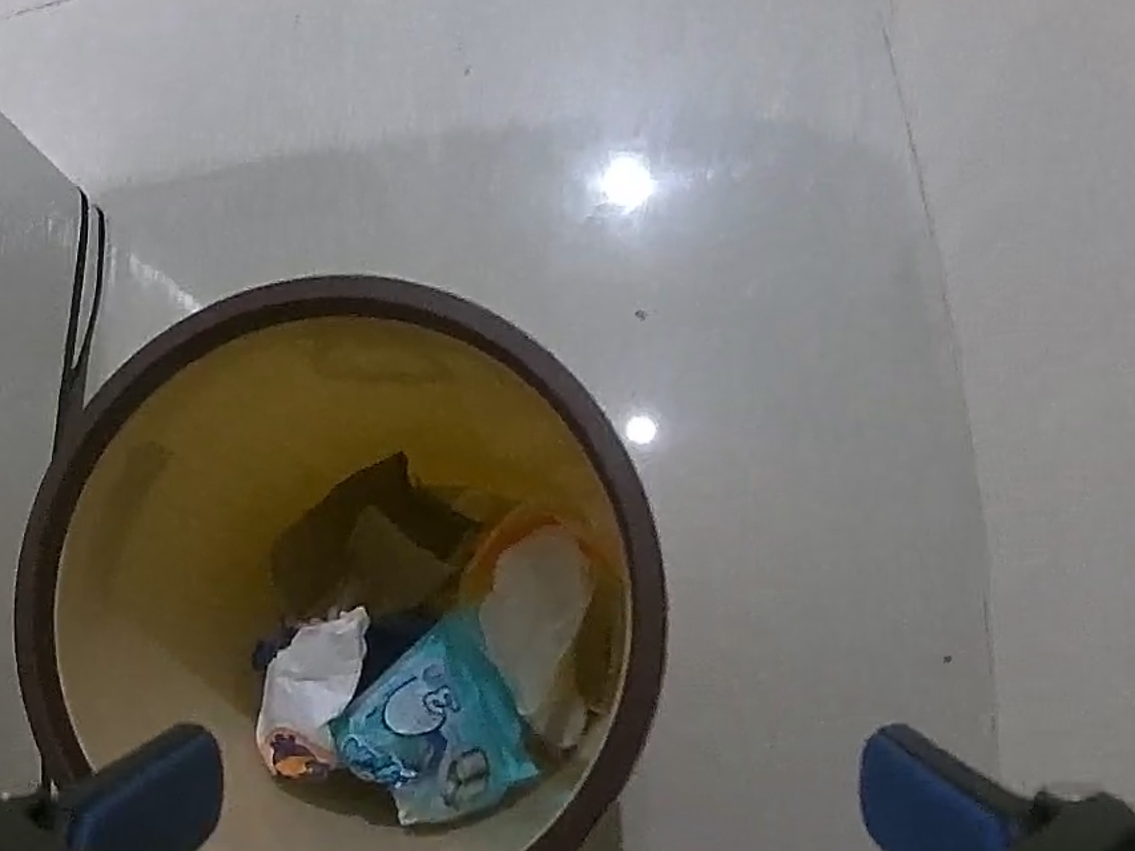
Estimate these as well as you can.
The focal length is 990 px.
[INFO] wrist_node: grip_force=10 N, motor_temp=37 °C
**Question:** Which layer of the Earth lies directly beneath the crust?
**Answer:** The mantle

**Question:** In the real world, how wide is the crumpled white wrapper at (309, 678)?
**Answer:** ~4.6 cm

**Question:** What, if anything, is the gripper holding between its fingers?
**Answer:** The gripper is not holding anything between its fingers.

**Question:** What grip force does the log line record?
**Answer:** The log line records a grip force of 10 N.

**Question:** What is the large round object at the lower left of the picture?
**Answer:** Bin

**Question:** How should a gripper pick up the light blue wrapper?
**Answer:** It should pinch a raised edge of the wrapper gently and lift it straight up.

